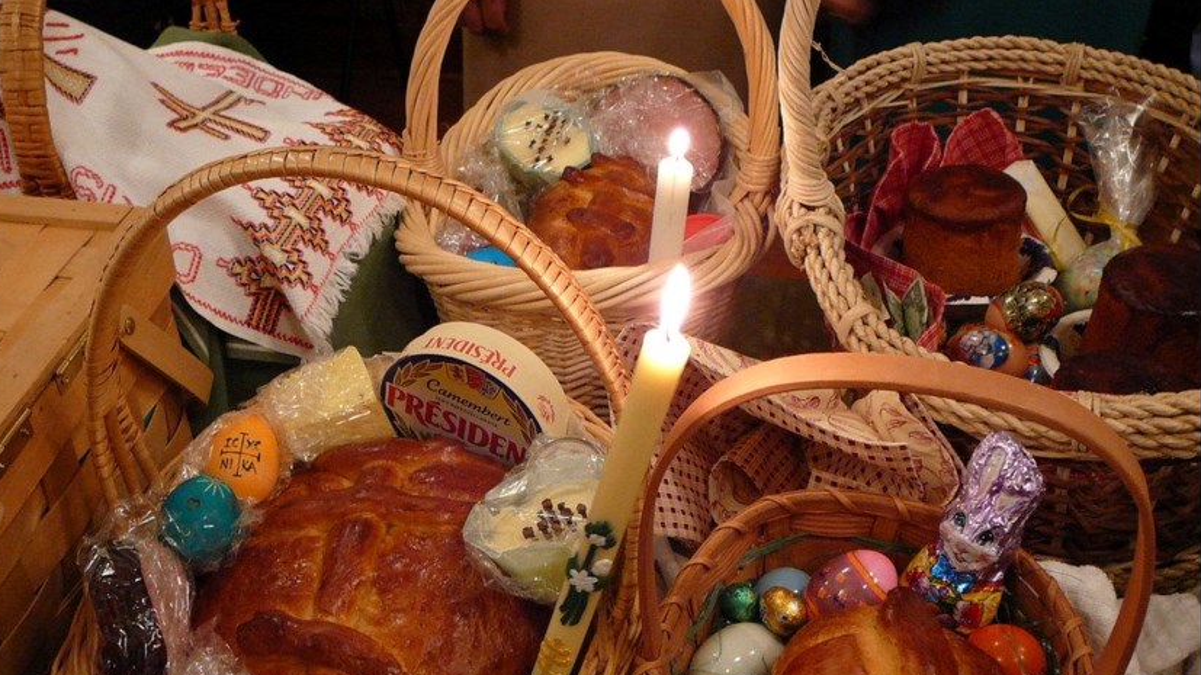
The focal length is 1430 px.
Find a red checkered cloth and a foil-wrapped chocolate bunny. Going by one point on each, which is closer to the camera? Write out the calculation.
Red checkered cloth: pixel (890, 199), depth ≈ 105.2 cm
Foil-wrapped chocolate bunny: pixel (979, 533), depth ≈ 76.7 cm
Compare the depths: 76.7 < 105.2
Answer: foil-wrapped chocolate bunny
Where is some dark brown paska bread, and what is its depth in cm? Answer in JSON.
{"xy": [372, 600], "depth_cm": 78.7}
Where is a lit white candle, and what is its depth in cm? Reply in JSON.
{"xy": [612, 501], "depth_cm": 69.9}
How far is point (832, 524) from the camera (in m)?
0.846
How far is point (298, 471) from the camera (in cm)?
89.4
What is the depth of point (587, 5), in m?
1.331
